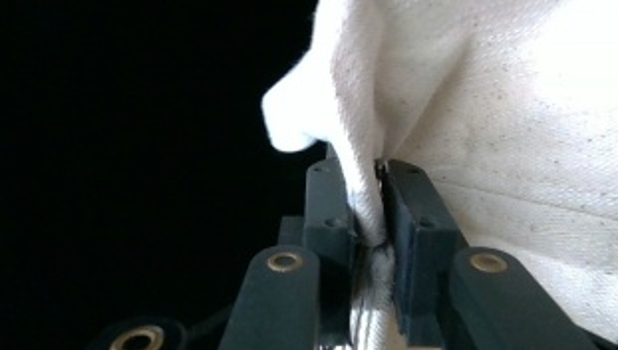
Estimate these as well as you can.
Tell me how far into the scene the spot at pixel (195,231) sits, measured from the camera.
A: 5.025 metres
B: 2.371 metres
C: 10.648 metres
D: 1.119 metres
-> D: 1.119 metres
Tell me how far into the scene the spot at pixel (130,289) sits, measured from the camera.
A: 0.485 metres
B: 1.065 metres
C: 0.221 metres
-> B: 1.065 metres
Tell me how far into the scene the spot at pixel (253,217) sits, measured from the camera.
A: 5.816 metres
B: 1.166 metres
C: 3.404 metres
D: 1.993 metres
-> B: 1.166 metres
